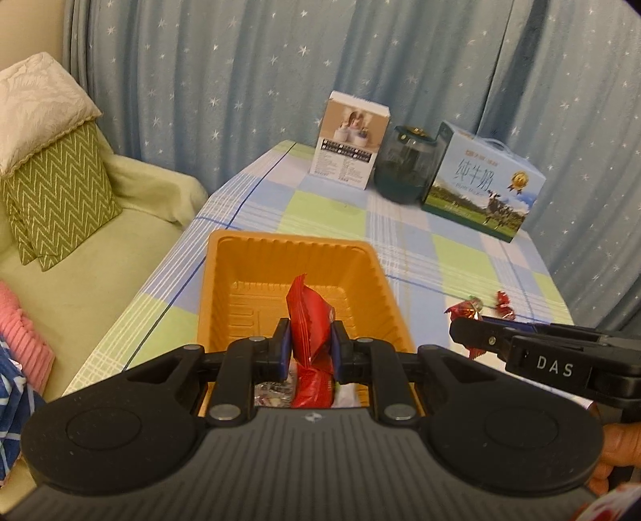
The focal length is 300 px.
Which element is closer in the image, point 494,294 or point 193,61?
point 494,294

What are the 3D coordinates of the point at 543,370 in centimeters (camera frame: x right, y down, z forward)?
(11.0, 5.6, 10.3)

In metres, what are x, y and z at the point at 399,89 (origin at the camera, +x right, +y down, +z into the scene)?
(0.250, -0.476, 0.749)

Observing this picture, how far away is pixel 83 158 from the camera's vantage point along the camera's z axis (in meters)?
0.711

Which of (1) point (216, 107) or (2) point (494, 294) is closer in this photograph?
(2) point (494, 294)

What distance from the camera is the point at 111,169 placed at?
877 mm

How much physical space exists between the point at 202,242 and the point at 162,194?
23.91 inches

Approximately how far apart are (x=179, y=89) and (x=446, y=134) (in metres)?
0.860

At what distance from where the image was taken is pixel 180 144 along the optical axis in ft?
3.234

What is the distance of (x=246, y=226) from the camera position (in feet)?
1.561

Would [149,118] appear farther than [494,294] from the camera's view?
Yes

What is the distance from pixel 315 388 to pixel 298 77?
783 millimetres

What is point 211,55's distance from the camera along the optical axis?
711mm

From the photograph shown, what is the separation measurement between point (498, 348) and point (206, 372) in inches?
6.17

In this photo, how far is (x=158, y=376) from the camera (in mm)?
79

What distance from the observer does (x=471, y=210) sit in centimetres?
63.8

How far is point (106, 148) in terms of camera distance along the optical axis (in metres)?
0.923
